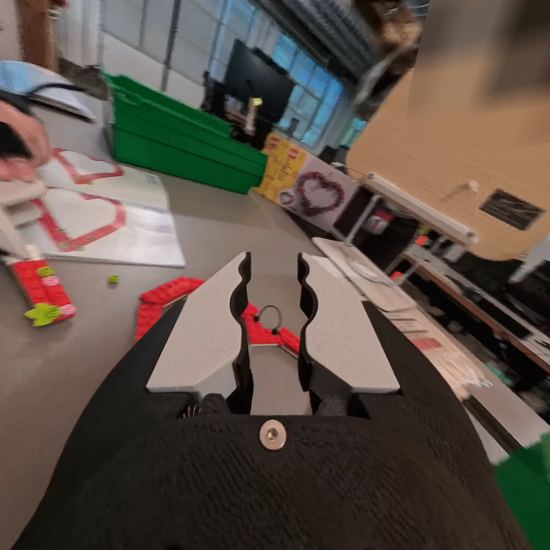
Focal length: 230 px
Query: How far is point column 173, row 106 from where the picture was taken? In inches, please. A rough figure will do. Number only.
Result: 21
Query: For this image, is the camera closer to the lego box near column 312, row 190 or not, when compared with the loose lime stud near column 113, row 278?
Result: No
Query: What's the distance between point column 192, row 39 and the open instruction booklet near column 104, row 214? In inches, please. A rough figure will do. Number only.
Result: 271
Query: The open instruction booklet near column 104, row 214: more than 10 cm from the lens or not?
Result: Yes
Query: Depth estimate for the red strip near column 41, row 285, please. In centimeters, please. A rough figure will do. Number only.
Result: 16
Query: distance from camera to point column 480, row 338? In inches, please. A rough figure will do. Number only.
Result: 51
